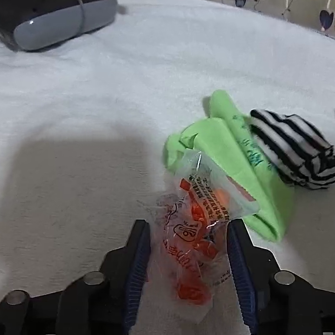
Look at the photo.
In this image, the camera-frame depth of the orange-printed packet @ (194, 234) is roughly eleven centimetres.
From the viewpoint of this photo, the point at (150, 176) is sixteen centimetres away.
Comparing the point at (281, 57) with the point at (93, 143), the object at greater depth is the point at (281, 57).
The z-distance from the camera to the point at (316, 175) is fifteen centimetres.
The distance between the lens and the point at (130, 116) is eighteen centimetres.
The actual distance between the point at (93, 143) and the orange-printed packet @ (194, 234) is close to nine centimetres.
